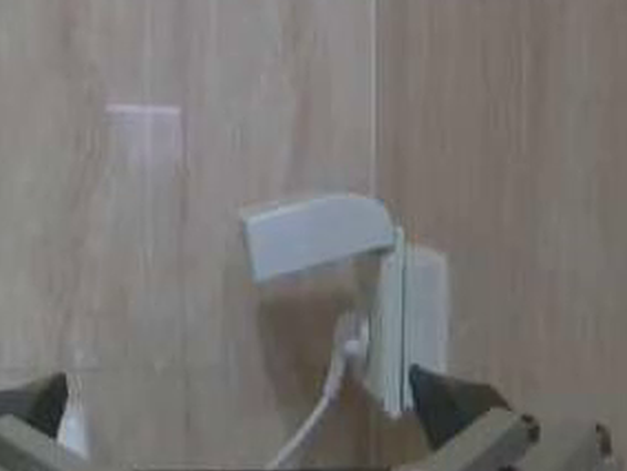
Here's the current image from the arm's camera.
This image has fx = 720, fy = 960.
### i need the depth for the point at column 248, row 416
Reply in plain English.
59cm.

### How far into the scene is the point at column 96, row 197, counting from the camera? Reply in plain English.
57cm from the camera.

### Estimate how far from the lens the point at column 442, row 91 is. Reply in plain English.
56cm.

### From the camera, how far is the point at column 124, row 204? Reply in plain English.
Depth: 58cm.

### camera to the point at column 398, row 111 distance pls
Reply in plain English.
That's 64cm.

### Tell me the distance from the camera to the point at column 199, row 32. Reply in plain English.
About 60cm.

### How far from the camera would you say the point at column 208, row 7 is? Reply in plain English.
I'd say 61cm.

